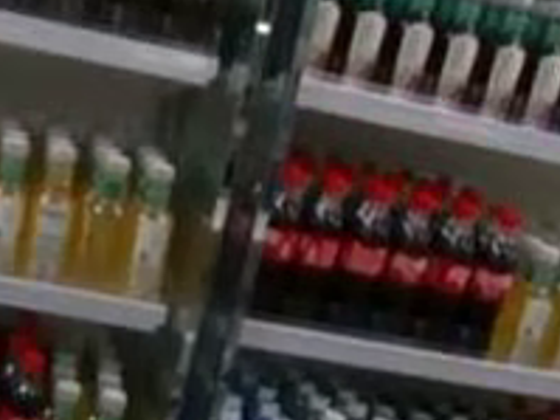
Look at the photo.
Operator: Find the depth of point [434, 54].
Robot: 1.50 m
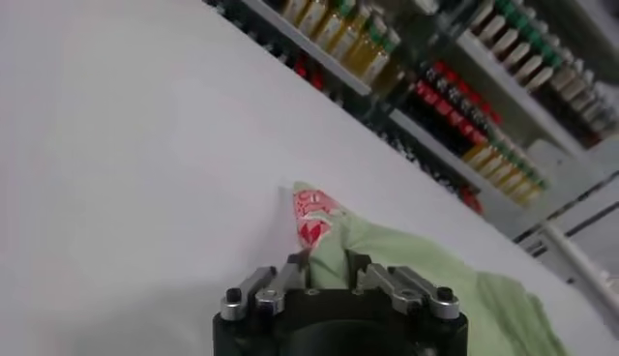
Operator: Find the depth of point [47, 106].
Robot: 0.18 m
